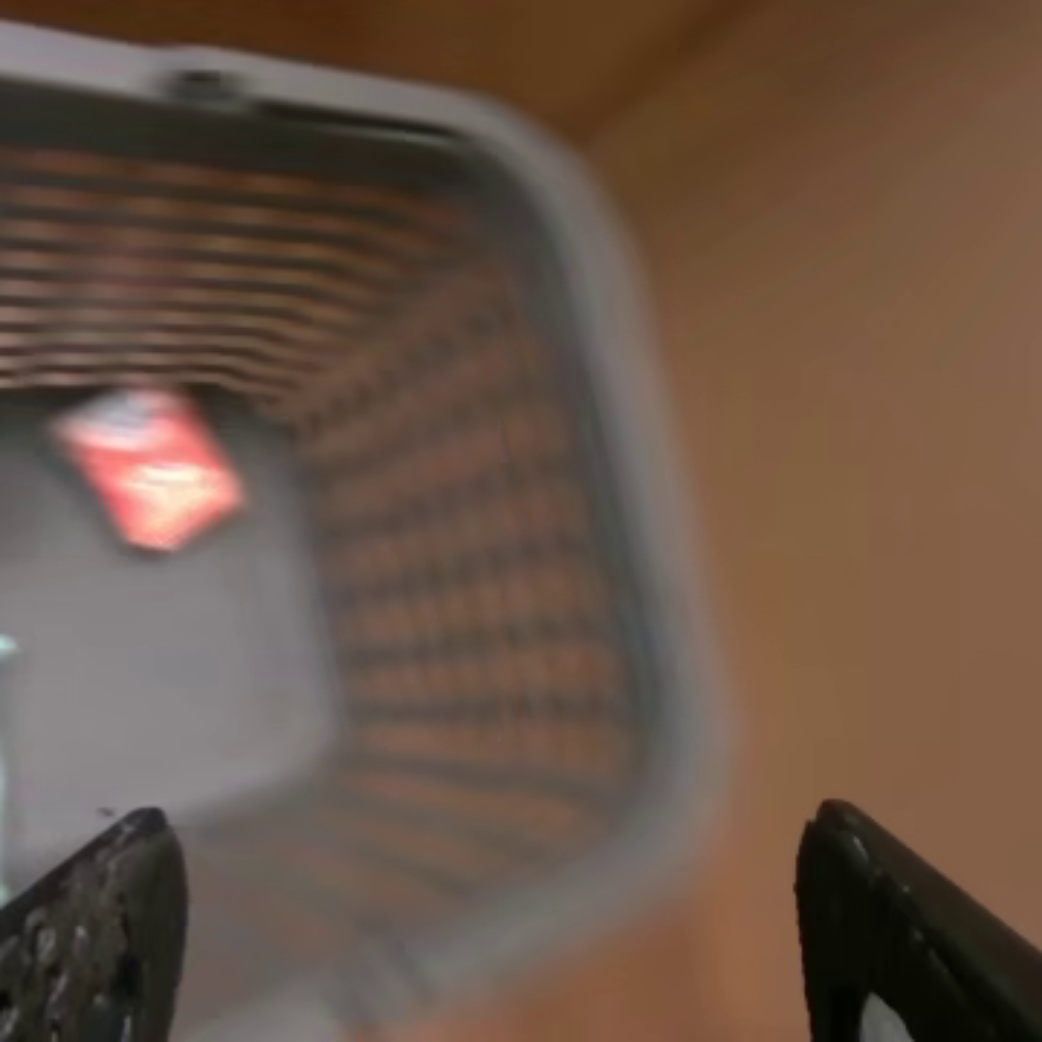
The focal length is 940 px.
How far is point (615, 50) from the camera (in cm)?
60.4
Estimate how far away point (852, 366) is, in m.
0.640
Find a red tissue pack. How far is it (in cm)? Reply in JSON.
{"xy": [134, 435], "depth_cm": 48.3}
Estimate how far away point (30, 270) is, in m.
0.353
